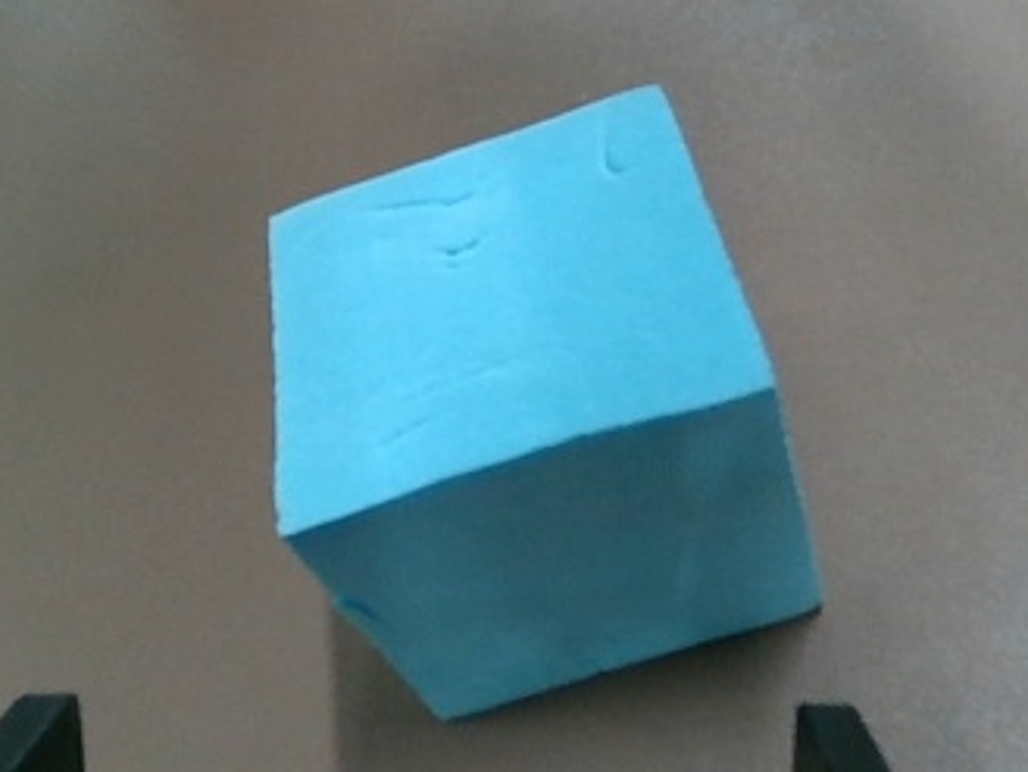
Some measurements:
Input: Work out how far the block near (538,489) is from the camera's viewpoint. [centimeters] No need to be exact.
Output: around 15 cm
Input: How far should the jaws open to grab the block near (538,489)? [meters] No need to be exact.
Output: around 0.06 m
